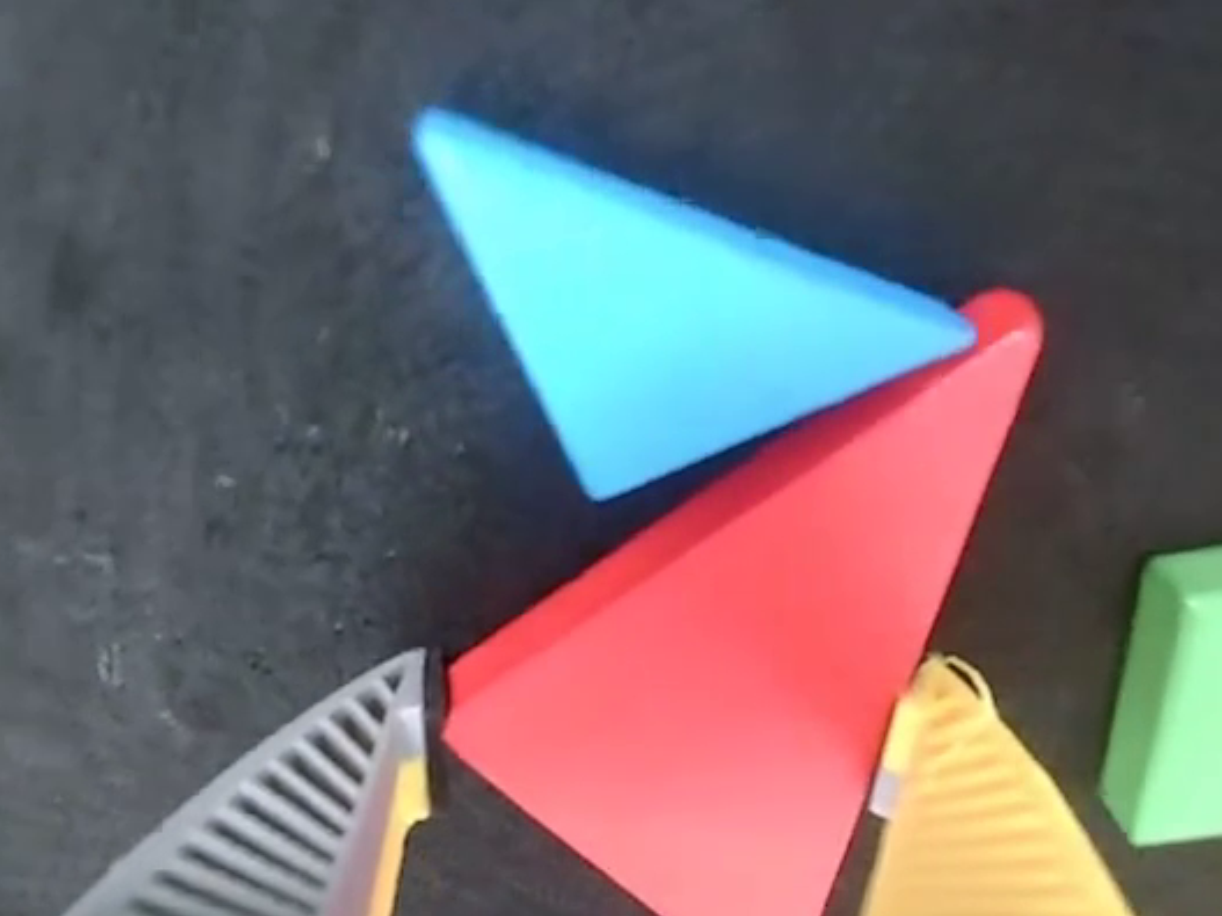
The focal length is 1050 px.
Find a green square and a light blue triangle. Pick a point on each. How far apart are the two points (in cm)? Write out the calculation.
Green square: pixel (1197, 699), depth: about 10.2 cm
Light blue triangle: pixel (671, 328), depth: about 8.2 cm
Difference across the image: about 6.3 cm
Depth difference = 10.2 - 8.2 = 2.0 cm
Straight-line distance = sqrt(difference across the image^2 + depth difference^2) = sqrt(6.3^2 + 2.0^2) = 6.6 cm
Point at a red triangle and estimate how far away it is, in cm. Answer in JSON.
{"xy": [722, 673], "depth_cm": 10.2}
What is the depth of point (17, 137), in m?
0.080
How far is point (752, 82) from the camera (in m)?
0.079
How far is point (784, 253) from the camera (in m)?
0.081
